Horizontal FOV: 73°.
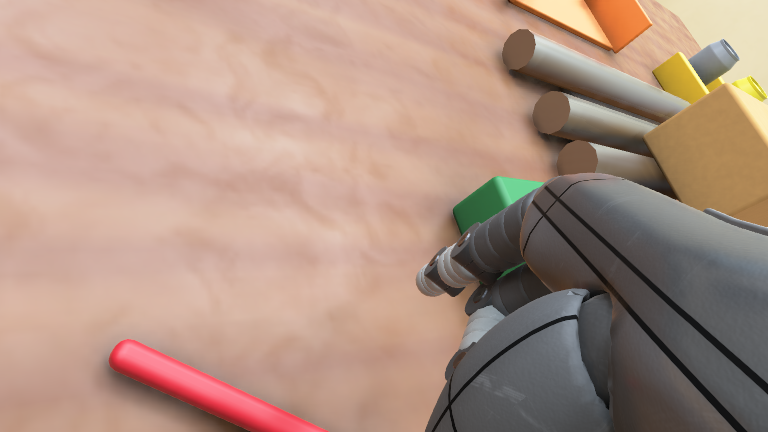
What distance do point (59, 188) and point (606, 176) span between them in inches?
7.02

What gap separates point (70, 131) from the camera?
0.20 metres

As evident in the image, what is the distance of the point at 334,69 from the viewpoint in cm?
31.7

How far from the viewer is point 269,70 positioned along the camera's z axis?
0.923 ft

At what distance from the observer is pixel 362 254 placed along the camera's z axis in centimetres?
25.5

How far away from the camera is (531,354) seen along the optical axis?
0.07 metres

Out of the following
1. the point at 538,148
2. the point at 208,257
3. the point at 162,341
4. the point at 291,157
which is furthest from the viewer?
the point at 538,148

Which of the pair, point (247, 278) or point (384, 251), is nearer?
point (247, 278)

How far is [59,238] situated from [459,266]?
134 mm

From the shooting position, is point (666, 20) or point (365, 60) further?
point (666, 20)

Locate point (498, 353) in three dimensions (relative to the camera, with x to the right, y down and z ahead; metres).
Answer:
(0.017, 0.021, 0.078)

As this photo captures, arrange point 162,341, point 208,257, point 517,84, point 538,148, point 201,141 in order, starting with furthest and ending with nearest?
1. point 517,84
2. point 538,148
3. point 201,141
4. point 208,257
5. point 162,341

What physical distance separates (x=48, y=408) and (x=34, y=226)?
2.36 inches

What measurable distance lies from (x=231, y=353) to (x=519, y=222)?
0.12m

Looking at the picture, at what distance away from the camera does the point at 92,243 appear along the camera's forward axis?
0.597ft

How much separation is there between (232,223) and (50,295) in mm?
72

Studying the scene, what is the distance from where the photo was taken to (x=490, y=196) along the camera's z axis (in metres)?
0.29

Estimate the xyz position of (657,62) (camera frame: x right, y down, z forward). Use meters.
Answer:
(0.442, -0.248, 0.843)

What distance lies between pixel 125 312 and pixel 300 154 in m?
0.12

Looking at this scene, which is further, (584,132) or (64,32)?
(584,132)

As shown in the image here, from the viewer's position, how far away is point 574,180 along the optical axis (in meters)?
0.11

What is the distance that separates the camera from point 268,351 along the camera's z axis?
0.658 feet

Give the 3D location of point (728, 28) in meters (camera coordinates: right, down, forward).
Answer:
(1.563, -0.850, 2.369)
